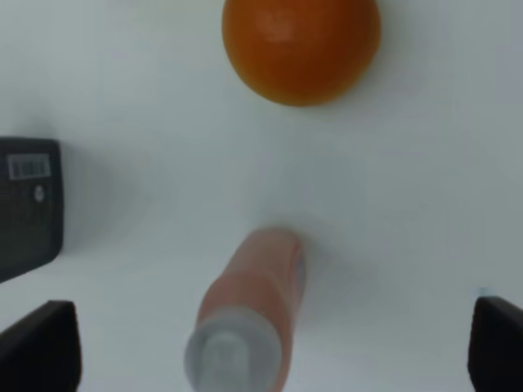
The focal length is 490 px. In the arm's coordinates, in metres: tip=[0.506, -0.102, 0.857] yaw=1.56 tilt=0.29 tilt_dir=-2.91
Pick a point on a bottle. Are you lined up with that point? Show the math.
Bottle: pixel (239, 349)
Where the gripper would land: (287, 245)
Error right in the image ≈ -0.013 m
Error up in the image ≈ -0.014 m
Image right, in the arm's axes = (cos(yaw), sin(yaw)) = (cos(1.56), sin(1.56)) = (0.011, 1.000)
Image up, in the arm's axes = (-sin(yaw), cos(yaw)) = (-1.000, 0.011)
Move = error right × image right + error up × image up = -0.013 × (0.011, 1.000) + (-0.014) × (-1.000, 0.011) = (0.014, -0.013) m
New position = tip + move = (0.506, -0.102) + (0.014, -0.013) = (0.520, -0.115) m
Distance to move = √(0.014² + (-0.013)²) = 0.019 m
Lined up (within 0.02 m)? 0.019 < 0.02, so yes
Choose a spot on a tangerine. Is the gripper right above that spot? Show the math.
Tangerine: pixel (298, 52)
Where the gripper would land: (287, 245)
Error right in the image ≈ 0.004 m
Error up in the image ≈ 0.079 m
Image right, in the arm's axes = (cos(yaw), sin(yaw)) = (cos(1.56), sin(1.56)) = (0.011, 1.000)
Image up, in the arm's axes = (-sin(yaw), cos(yaw)) = (-1.000, 0.011)
Move = error right × image right + error up × image up = 0.004 × (0.011, 1.000) + 0.079 × (-1.000, 0.011) = (-0.079, 0.005) m
New position = tip + move = (0.506, -0.102) + (-0.079, 0.005) = (0.427, -0.097) m
Distance to move = √((-0.079)² + 0.005²) = 0.079 m
Lined up (within 0.02 m)? 0.079 ≥ 0.02, so no
